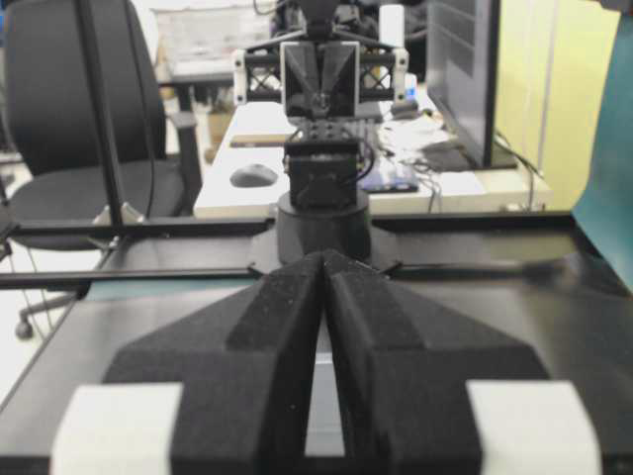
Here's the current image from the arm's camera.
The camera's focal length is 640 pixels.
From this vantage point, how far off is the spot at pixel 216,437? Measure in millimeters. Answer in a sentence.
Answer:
Relative to the camera, the spot at pixel 216,437 sits at a depth of 79 millimetres.
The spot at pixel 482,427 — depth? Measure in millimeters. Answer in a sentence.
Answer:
The camera is separated from the spot at pixel 482,427 by 78 millimetres.
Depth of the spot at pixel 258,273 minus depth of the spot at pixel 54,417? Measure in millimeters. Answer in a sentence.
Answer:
From the camera, the spot at pixel 258,273 is more distant than the spot at pixel 54,417 by 209 millimetres.
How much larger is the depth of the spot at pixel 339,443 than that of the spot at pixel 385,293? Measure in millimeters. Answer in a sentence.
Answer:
The spot at pixel 339,443 is more remote from the camera than the spot at pixel 385,293 by 411 millimetres.
